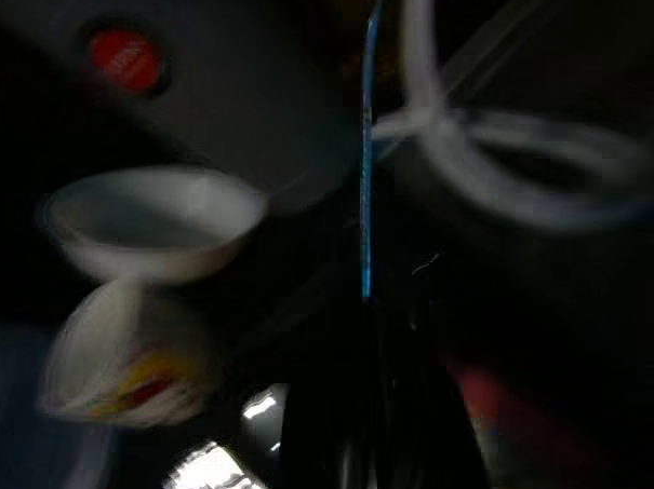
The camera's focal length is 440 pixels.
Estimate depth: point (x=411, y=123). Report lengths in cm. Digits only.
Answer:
34.4
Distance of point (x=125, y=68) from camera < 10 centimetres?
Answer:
no
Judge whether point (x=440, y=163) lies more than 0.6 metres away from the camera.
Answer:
no
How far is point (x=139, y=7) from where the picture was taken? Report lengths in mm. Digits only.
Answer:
225
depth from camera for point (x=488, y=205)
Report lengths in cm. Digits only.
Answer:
27.1
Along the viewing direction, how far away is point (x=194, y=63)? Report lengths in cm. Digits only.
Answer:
25.5
